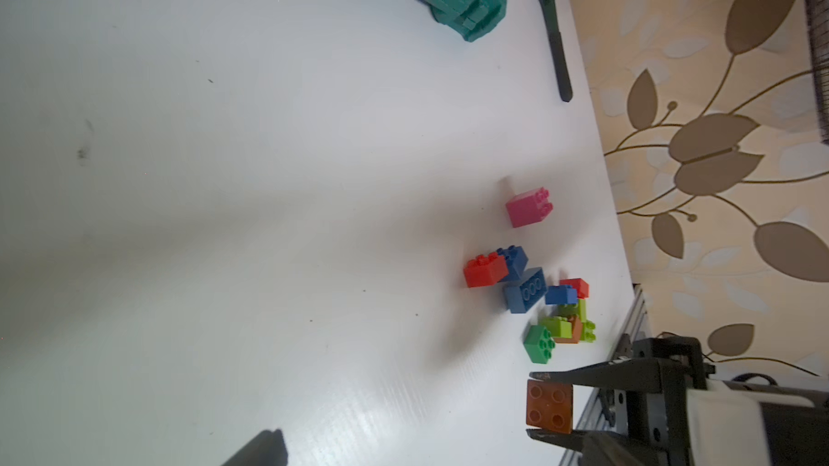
Q: Suppose the image were accidentally flipped top-to-bottom. On which side of centre would the orange square lego brick located at (548, 403) then be, right or left?
A: right
Q: If the lens is focused on the red square lego brick located at (576, 282), should I tell the photographer to turn the focus nearer or farther to sharpen the orange square lego brick located at (548, 403)?
A: nearer
Q: Relative to the orange square lego brick located at (548, 403), is a rightward gripper move in the camera view a move toward or away from it?
A: toward
